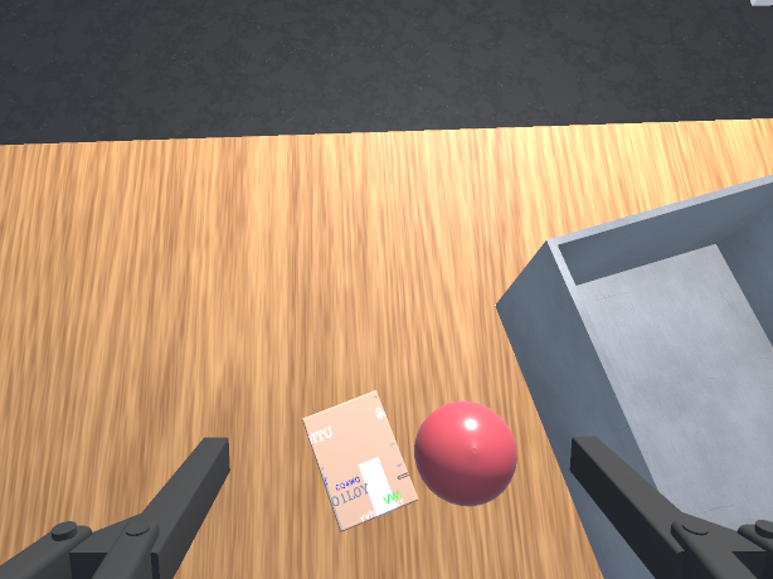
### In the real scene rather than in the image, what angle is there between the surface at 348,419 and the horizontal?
About 0°

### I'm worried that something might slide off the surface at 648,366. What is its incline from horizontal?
About 0°

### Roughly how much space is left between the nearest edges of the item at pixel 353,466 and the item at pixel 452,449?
About 0.005 meters

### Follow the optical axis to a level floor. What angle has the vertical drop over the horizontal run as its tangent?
About 71°

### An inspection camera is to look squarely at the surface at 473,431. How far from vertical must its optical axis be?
About 21°

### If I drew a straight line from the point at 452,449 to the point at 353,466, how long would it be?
About 0.060 meters

